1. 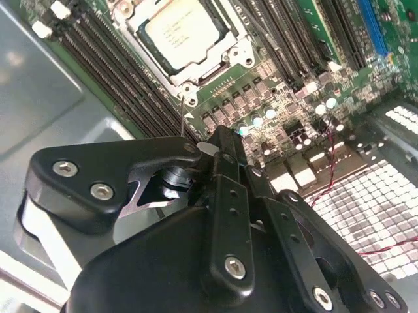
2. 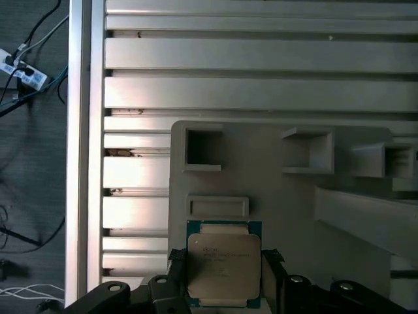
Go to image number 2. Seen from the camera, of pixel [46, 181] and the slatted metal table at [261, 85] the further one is pixel [46, 181].
